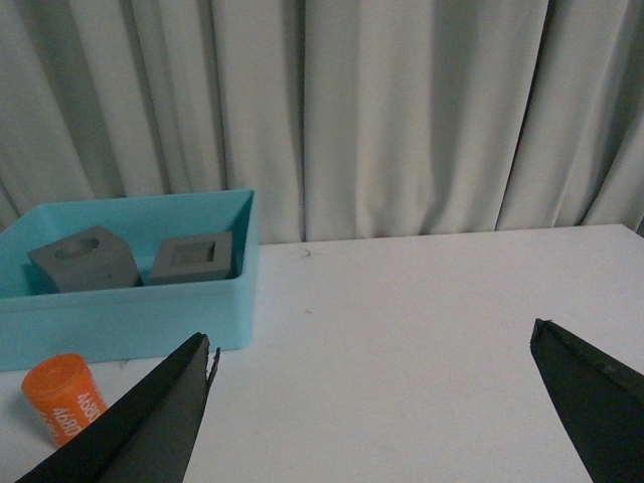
How should I move, left or right, to get my gripper in line with the blue box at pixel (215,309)?
Hmm, left.
Is the square-recess cube at pixel (197,257) positioned to the left or right of the gripper in this frame?
Left.
Is the orange cylinder on the gripper's right or left side?
It's left for the orange cylinder.
What's the approach distance from the fingertips to the orange cylinder?
0.141 meters.
How far must the jaws travel forward to reach the level of the square-recess cube at pixel (197,257)?
0.333 meters more.
